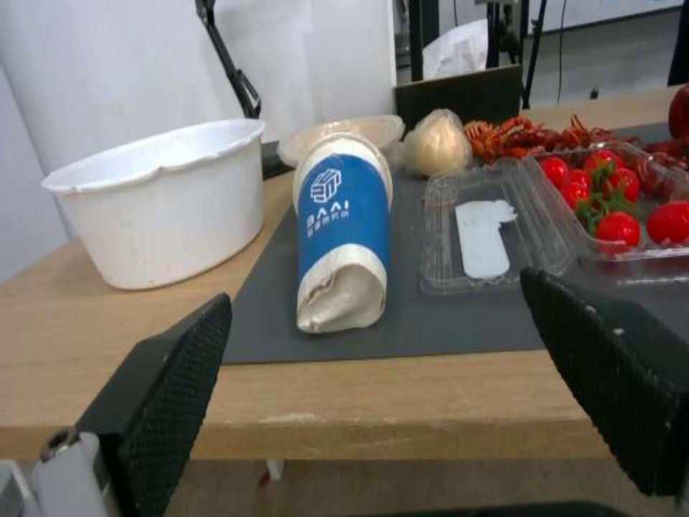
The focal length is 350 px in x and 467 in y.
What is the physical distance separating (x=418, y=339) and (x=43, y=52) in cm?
105.9

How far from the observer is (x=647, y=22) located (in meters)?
2.27

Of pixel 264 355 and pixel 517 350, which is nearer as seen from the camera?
pixel 517 350

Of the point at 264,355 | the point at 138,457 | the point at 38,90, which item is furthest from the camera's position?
the point at 38,90

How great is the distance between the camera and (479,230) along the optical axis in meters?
0.32

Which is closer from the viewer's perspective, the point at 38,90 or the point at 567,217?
the point at 567,217

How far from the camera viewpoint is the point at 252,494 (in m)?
1.09

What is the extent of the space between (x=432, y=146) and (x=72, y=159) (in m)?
0.96

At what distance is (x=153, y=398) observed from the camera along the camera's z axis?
0.251 feet

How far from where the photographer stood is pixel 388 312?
10.35 inches

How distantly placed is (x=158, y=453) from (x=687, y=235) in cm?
32.0

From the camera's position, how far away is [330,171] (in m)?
0.28

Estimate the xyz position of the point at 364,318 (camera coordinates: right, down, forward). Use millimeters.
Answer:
(15, 28, 249)

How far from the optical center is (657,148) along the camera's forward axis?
357 mm

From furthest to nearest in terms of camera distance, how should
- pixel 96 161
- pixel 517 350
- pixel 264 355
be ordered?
pixel 96 161, pixel 264 355, pixel 517 350

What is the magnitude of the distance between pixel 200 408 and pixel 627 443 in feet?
0.34

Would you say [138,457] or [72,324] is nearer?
[138,457]

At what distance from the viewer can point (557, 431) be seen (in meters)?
0.17

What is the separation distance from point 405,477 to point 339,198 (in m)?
0.95

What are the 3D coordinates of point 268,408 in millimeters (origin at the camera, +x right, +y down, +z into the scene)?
(-45, 65, 212)

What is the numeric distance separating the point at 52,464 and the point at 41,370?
0.30 meters

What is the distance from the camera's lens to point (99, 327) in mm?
321

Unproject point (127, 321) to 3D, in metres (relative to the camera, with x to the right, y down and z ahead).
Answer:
(-0.200, 0.038, 0.322)
